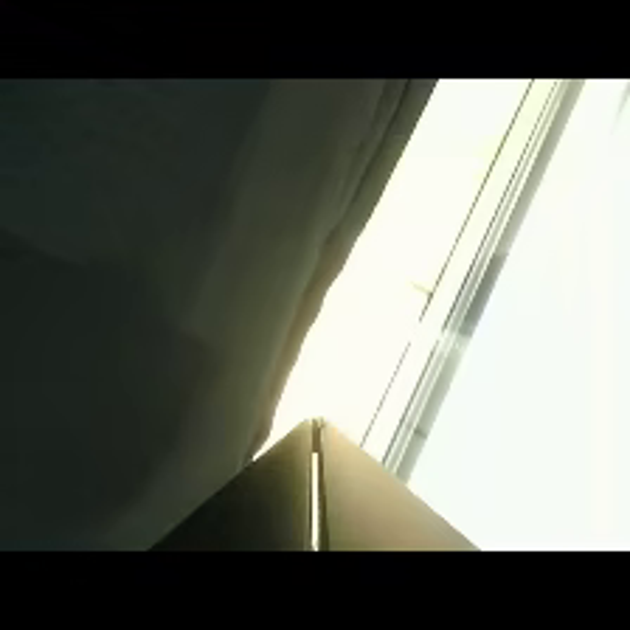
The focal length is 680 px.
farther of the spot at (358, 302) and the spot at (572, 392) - The spot at (572, 392).
